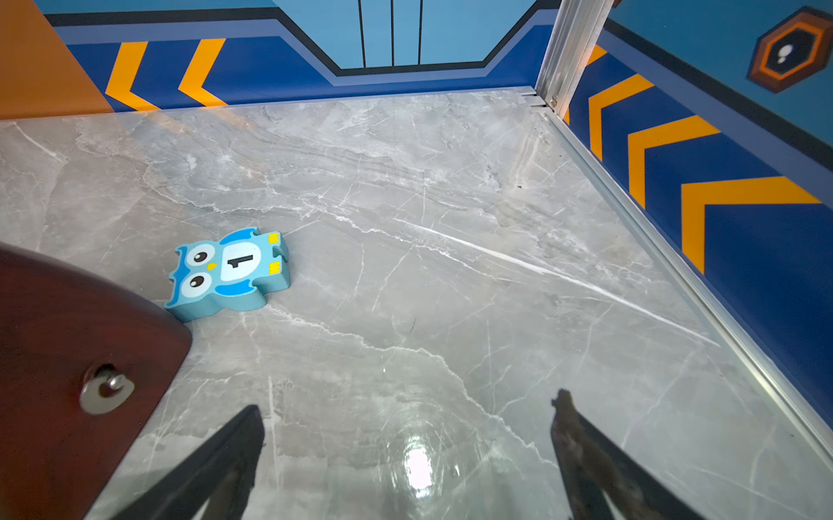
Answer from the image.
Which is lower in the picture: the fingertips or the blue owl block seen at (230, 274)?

the fingertips

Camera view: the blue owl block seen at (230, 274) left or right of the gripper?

left

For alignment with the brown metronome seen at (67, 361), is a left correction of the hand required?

yep

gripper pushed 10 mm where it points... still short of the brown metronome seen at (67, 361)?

yep

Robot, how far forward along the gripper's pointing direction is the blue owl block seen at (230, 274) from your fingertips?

about 0.099 m

